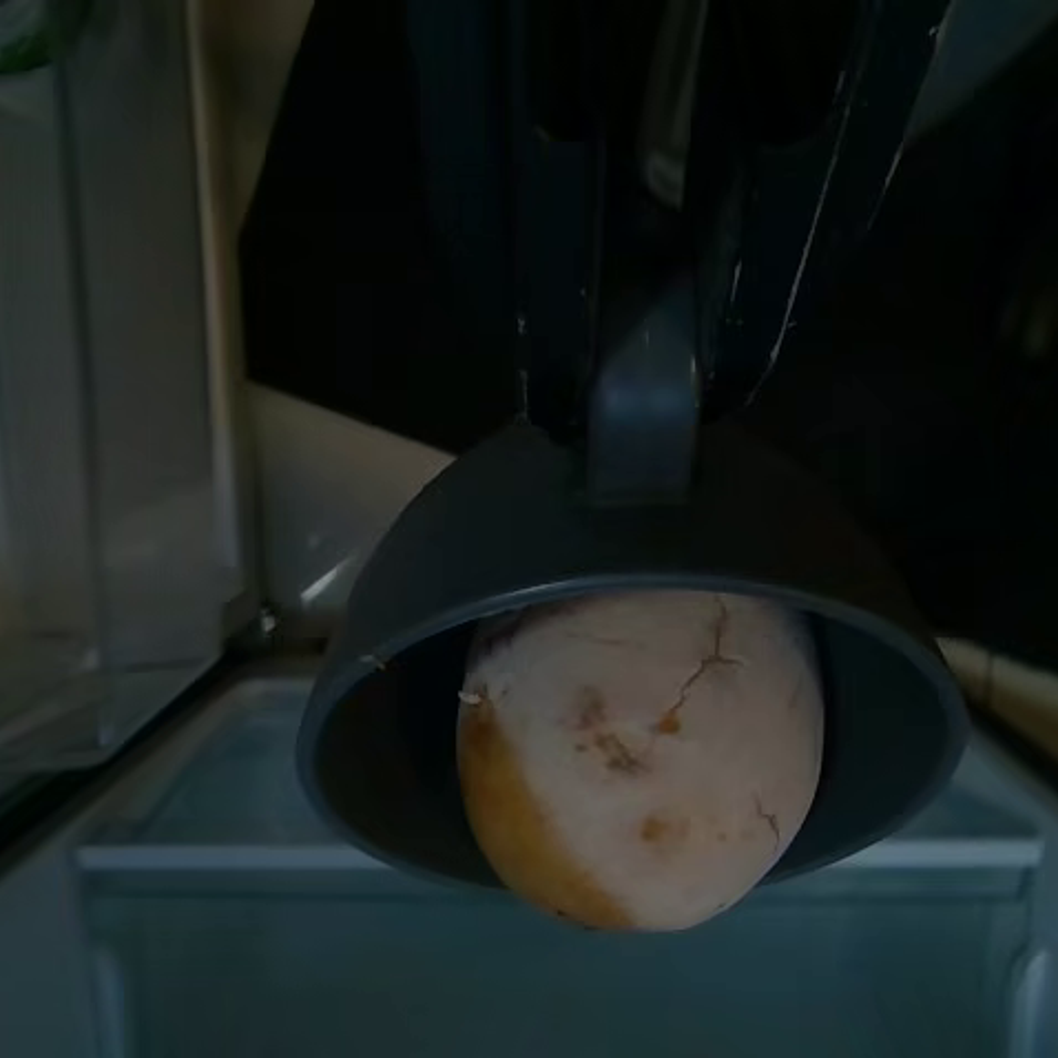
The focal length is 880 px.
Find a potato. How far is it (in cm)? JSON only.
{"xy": [640, 735], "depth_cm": 10.1}
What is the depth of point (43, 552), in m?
0.36
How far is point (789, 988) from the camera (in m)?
0.41
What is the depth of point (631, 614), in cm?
10.3
